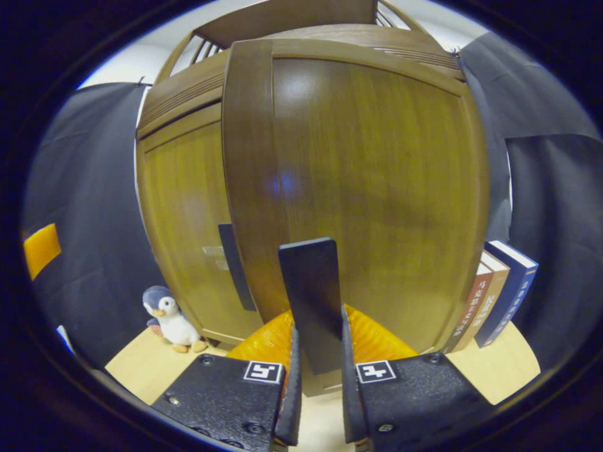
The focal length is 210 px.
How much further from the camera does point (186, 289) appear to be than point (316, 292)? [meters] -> Roughly 0.239 m.
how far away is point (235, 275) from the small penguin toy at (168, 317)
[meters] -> Roughly 0.375 m.
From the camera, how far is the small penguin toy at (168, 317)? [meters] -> Roughly 0.410 m.
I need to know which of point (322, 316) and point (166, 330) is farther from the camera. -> Point (166, 330).
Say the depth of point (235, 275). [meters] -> Roughly 0.261 m.
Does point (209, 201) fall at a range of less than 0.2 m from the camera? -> No.
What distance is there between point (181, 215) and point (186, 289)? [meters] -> Roughly 0.180 m.
